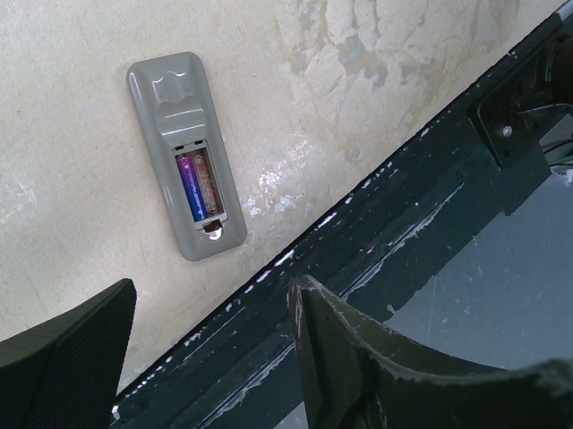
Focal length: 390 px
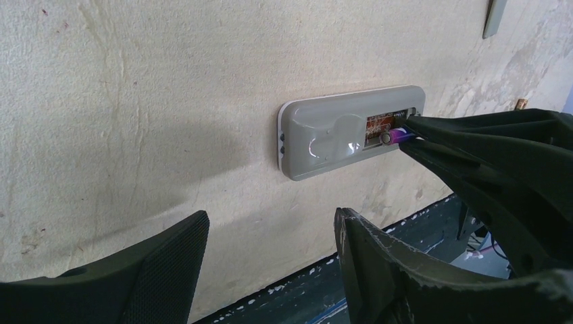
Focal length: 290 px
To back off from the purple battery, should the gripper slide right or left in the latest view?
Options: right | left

left

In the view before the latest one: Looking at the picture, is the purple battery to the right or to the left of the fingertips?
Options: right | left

left

